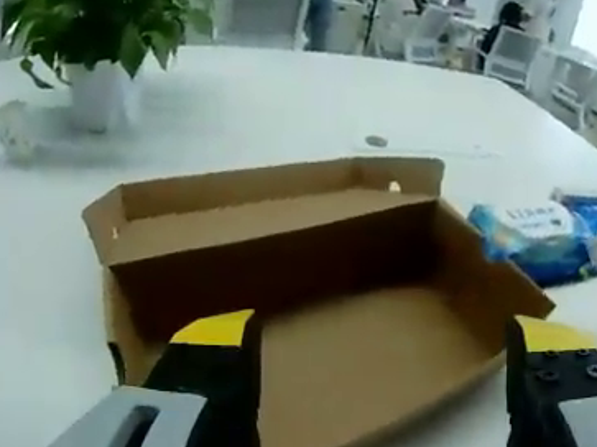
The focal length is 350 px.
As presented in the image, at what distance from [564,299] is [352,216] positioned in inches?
11.13

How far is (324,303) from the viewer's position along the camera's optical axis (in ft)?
1.034

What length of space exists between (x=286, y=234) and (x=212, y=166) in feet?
0.821

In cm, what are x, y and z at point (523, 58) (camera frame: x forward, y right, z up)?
(246.5, 204.4, 151.0)

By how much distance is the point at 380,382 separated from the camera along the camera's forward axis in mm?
255

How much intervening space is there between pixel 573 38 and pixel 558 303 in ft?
19.944

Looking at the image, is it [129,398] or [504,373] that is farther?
[504,373]

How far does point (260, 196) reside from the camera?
15.80 inches

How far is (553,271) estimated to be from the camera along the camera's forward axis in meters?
0.323

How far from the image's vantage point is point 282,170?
0.406m

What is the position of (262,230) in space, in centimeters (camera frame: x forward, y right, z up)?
(26.4, -2.7, -0.6)

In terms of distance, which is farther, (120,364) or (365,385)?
(365,385)

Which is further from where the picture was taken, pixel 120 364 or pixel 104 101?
pixel 104 101

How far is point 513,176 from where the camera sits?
0.523 meters

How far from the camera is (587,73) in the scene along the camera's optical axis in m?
2.624

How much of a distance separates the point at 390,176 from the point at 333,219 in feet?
0.456

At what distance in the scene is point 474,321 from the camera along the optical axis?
0.285 meters

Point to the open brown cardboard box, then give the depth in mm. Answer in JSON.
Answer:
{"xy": [311, 286], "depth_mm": 309}
